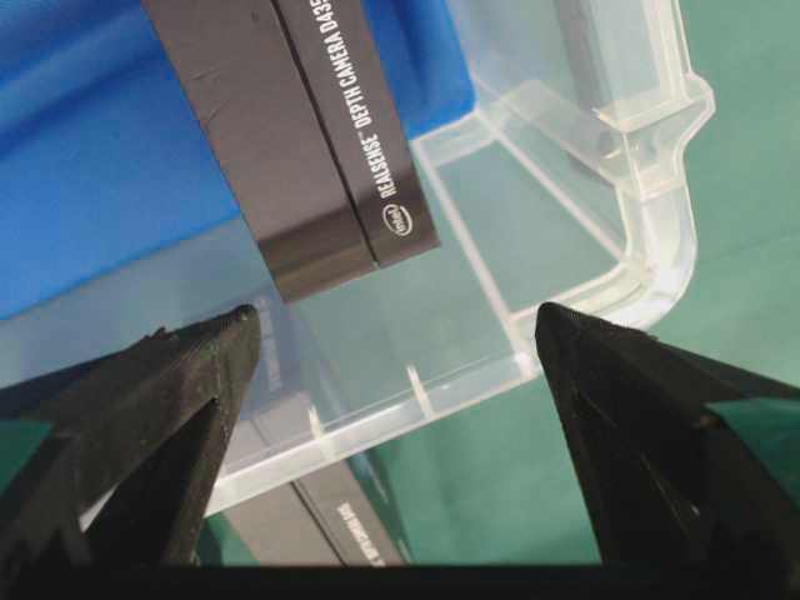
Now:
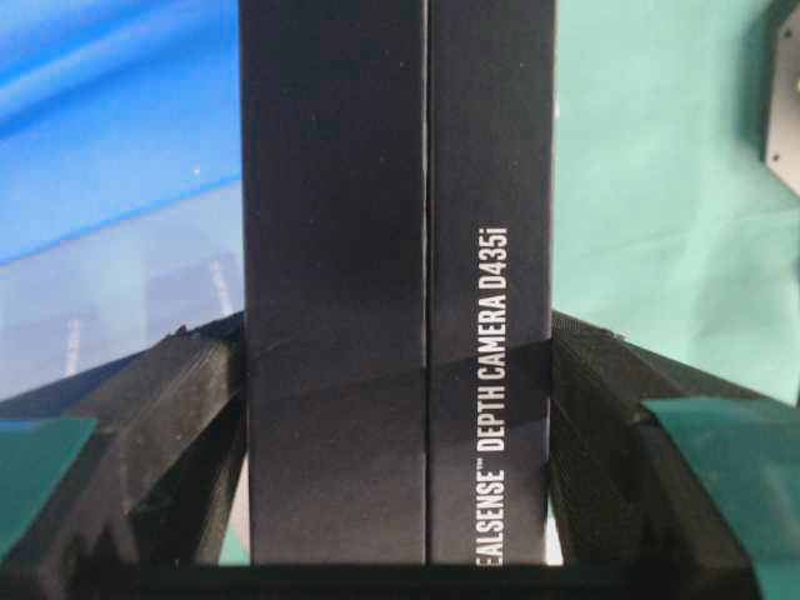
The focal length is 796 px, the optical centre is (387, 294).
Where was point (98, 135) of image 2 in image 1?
[104, 154]
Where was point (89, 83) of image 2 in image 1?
[87, 88]
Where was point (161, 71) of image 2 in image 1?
hidden
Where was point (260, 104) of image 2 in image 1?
moved
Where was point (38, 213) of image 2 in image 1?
[43, 254]
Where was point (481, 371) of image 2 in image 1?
out of view
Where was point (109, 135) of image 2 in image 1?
[118, 153]
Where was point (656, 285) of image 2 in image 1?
out of view
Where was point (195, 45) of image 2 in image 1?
hidden
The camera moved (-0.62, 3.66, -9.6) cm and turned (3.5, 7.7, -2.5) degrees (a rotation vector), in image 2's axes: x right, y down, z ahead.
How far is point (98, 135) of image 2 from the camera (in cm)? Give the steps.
Same point in image 1: (104, 154)
Lens distortion: small
Without the rotation = (104, 154) rotated by (-3.5, -7.7, 2.5) degrees = (-14, 182)
Disparity in x = -14 - 98 = -112 px
Pixels from centre = -14 - 387 = -401 px
Depth = (focal length × move right - pixels from centre × move ahead) / disparity = (796 × (-0.62) - (-401) × (-9.6)) / (-112) = (-493.52 - 3849.6) / (-112) = -4343.12 / (-112) = 38.8 cm
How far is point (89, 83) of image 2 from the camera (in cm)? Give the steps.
Same point in image 1: (87, 88)
Lens distortion: small
Without the rotation = (87, 88) rotated by (-3.5, -7.7, 2.5) degrees = (-28, 112)
Disparity in x = -28 - 89 = -117 px
Pixels from centre = -28 - 387 = -415 px
Depth = (focal length × move right - pixels from centre × move ahead) / disparity = (796 × (-0.62) - (-415) × (-9.6)) / (-117) = (-493.52 - 3984) / (-117) = -4477.52 / (-117) = 38.3 cm
